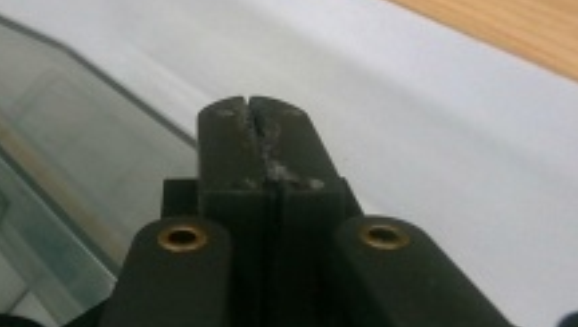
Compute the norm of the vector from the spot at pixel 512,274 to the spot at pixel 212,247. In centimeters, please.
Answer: 18 centimeters
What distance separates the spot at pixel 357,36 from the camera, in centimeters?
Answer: 29 centimeters
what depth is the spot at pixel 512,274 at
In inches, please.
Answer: 9 inches
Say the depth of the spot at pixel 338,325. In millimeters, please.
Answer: 78 millimeters
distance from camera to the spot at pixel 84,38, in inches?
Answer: 13 inches
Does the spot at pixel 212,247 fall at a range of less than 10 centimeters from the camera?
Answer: yes
